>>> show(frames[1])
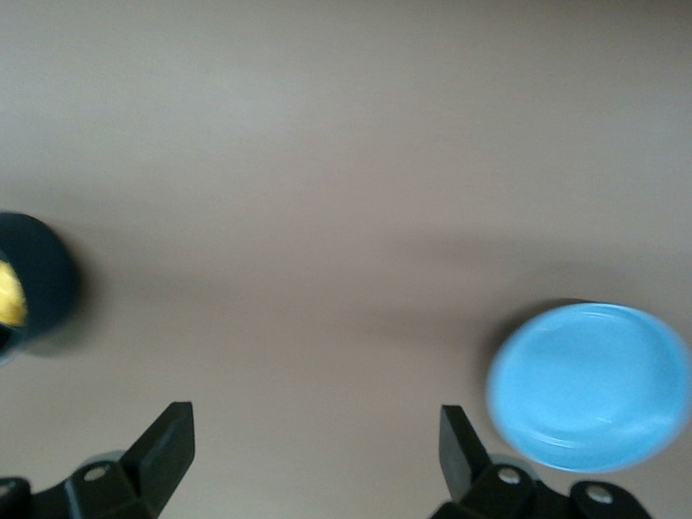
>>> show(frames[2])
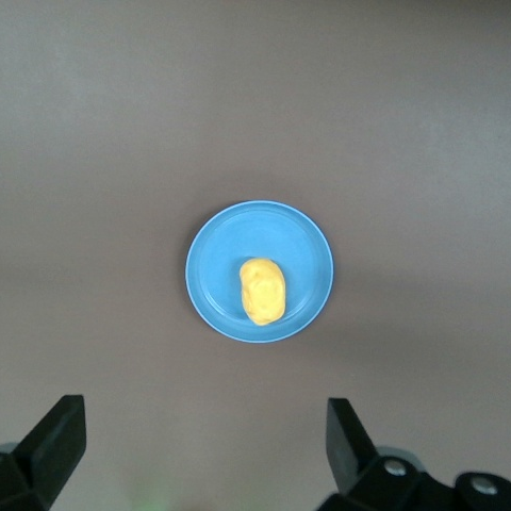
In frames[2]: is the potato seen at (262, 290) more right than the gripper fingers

yes

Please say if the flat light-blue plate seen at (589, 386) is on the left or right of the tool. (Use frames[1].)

right

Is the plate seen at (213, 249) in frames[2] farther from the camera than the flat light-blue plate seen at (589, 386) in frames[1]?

yes

